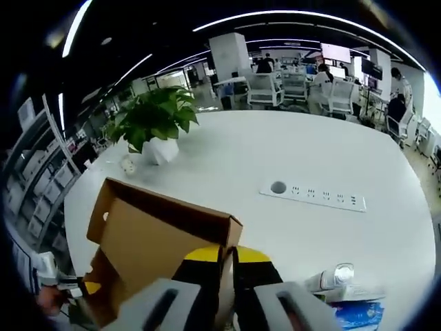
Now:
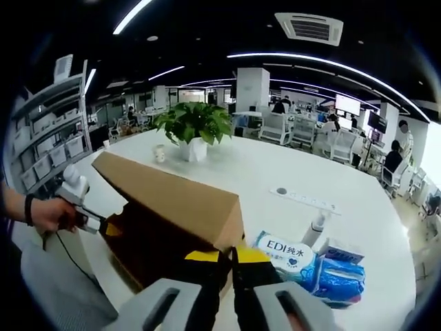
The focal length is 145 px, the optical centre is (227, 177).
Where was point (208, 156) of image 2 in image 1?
[181, 151]
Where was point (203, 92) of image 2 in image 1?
[182, 71]
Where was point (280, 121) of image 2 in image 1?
[267, 81]
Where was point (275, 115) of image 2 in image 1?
[261, 76]
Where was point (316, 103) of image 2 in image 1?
[301, 56]
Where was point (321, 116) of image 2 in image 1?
[309, 68]
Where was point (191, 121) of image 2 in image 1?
[139, 122]
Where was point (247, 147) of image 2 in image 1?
[228, 126]
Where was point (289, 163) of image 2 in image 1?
[284, 135]
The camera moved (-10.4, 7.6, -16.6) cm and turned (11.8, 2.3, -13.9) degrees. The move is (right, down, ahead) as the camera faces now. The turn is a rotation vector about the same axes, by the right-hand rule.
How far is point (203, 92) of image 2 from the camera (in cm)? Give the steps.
Match in image 1: (182, 71)
Lens distortion: too large to triangulate
Estimated depth ≈ 553.1 cm
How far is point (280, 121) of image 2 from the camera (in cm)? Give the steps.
Match in image 1: (267, 81)
Lens distortion: too large to triangulate
Estimated depth ≈ 238.1 cm
